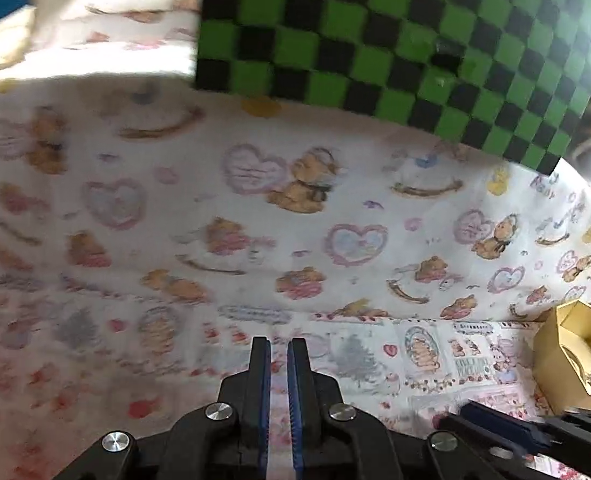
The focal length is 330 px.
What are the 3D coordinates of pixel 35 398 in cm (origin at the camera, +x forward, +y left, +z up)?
(12.1, 13.8, -8.3)

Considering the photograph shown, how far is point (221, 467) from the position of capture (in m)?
0.061

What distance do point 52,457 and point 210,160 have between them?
165 millimetres

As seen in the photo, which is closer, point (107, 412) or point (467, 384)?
point (107, 412)

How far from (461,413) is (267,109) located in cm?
18.5

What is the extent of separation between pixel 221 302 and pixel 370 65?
6.33 inches

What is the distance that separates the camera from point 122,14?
0.562 ft

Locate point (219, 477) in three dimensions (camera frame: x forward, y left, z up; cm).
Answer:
(6.1, 1.7, -5.5)

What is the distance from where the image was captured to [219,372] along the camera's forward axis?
0.166 metres

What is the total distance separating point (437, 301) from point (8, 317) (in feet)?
0.990

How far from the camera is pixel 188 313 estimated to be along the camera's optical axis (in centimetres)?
19.2

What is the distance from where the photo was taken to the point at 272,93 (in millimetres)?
106

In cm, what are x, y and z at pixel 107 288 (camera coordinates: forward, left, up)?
(18.8, 12.1, -3.0)

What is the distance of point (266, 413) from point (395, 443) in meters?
0.035

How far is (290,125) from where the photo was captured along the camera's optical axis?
13.5 centimetres

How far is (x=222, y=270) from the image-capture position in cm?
18.6

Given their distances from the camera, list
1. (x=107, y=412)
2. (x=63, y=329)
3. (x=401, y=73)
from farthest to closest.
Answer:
(x=63, y=329), (x=107, y=412), (x=401, y=73)

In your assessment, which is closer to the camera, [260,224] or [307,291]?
[260,224]

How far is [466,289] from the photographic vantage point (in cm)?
21.7

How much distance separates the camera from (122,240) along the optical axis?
0.165 m

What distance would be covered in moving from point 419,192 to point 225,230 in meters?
0.102

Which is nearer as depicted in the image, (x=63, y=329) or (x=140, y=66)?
(x=140, y=66)

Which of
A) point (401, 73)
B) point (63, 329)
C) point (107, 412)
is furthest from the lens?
point (63, 329)
